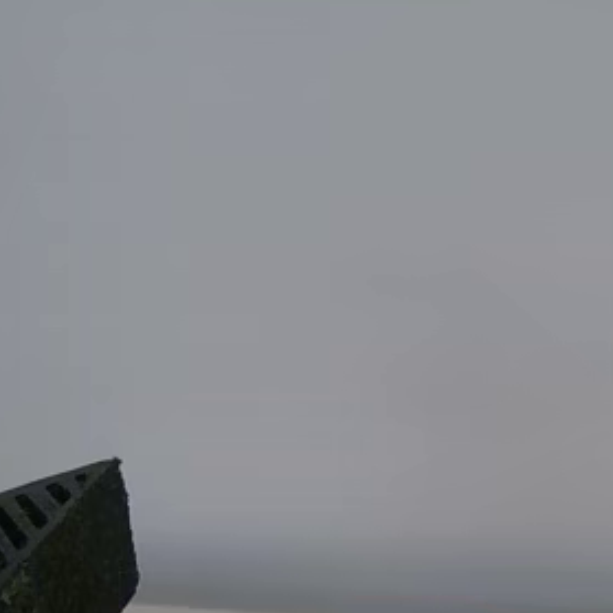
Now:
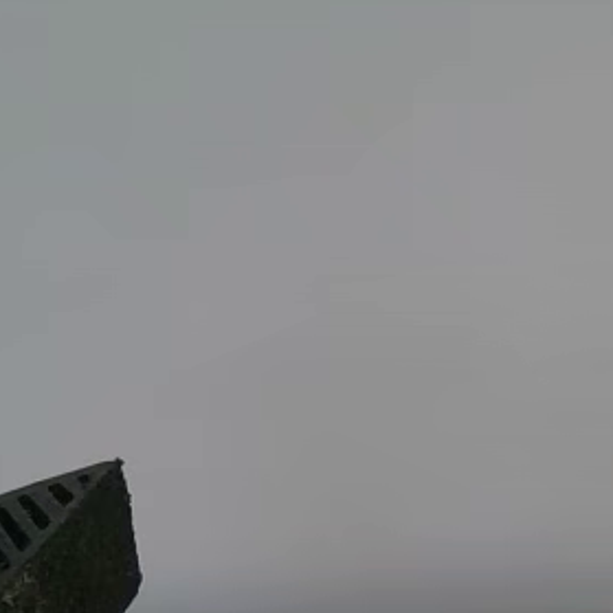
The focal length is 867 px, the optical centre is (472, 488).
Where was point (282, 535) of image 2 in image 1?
[441, 503]
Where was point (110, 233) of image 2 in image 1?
[305, 204]
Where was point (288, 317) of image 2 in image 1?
[471, 297]
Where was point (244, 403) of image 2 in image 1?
[418, 376]
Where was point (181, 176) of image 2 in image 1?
[379, 152]
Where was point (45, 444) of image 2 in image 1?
[226, 398]
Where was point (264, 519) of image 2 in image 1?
[425, 487]
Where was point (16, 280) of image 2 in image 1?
[213, 242]
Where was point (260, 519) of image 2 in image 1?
[421, 486]
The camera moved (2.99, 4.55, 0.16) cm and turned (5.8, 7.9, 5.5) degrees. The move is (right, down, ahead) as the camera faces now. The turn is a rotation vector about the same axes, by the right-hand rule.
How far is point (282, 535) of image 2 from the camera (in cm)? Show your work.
In image 1: (441, 503)
Lens distortion: small
With the camera's turn undone = (441, 503) rotated by (-5.8, -7.9, -5.5) degrees = (325, 601)
Disparity in y = 601 - 535 = 66 px
Pixels from centre = 601 - 488 = 113 px
Depth = (focal length * move down - pixels from centre * move ahead) / disparity = (867 * 4.55 - 113 * 0.16) / 66 = (3944.85 - 18.08) / 66 = 3926.77 / 66 = 59.5 cm
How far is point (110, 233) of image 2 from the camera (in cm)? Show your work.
In image 1: (305, 204)
Lens distortion: small
With the camera's turn undone = (305, 204) rotated by (-5.8, -7.9, -5.5) degrees = (160, 312)
Disparity in y = 312 - 233 = 79 px
Pixels from centre = 312 - 488 = -176 px
Depth = (focal length * move down - pixels from centre * move ahead) / disparity = (867 * 4.55 - (-176) * 0.16) / 79 = (3944.85 - (-28.16)) / 79 = 3973.01 / 79 = 50.3 cm
